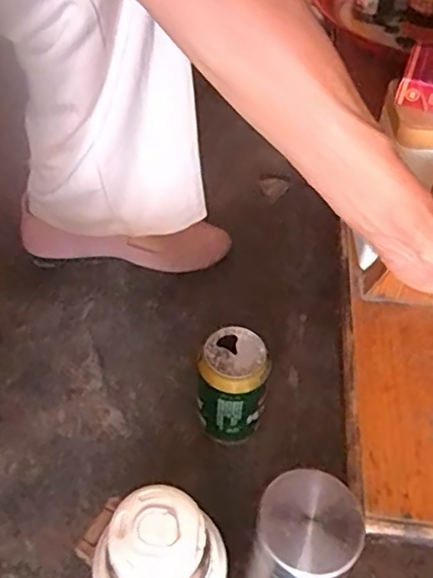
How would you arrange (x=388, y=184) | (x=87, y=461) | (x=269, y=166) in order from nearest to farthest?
(x=388, y=184), (x=87, y=461), (x=269, y=166)

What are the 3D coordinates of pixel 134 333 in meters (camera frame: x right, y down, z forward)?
(-0.090, 0.048, 0.674)

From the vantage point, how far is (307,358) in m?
0.659

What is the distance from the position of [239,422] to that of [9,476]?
0.217 m

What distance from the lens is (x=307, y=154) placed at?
37.6 cm

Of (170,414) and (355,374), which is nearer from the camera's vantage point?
(355,374)

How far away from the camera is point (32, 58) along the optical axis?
1.668 ft

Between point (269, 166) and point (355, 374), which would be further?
point (269, 166)

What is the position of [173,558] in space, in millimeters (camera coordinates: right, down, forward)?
(-23, 143, 330)

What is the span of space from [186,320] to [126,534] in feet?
1.227

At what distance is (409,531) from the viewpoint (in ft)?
1.401

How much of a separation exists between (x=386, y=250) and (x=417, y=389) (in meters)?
0.164

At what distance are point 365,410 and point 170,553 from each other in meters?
0.215

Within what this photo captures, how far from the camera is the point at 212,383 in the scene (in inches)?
20.53

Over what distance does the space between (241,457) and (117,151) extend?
0.313m

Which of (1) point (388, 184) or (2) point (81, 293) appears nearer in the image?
(1) point (388, 184)

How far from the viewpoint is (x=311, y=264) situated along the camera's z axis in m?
0.743

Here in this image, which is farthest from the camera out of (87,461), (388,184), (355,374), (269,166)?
(269,166)

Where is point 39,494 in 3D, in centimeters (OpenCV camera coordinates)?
(-16.0, 18.5, 55.6)

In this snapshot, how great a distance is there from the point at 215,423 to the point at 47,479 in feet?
0.533

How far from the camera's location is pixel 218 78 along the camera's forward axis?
0.373 metres

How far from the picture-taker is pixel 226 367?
52.2 cm

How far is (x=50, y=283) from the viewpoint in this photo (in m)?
0.737
